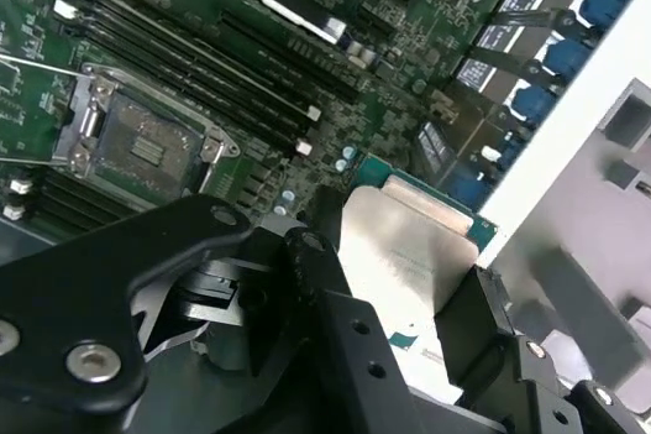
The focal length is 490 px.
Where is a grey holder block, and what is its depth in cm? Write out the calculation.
Pixel: (619, 356)
Edge pixels: (580, 345), (618, 311)
Apparent span = √((618 - 580)² + (345 - 311)²) = 51 px
True span ≈ 2.9 cm
Distance from the camera = focal length · true span / apparent span = 490 · 2.9 / 51 = 27.9 cm
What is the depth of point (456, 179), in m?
0.212
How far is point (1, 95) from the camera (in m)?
0.300
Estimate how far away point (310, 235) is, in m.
0.116
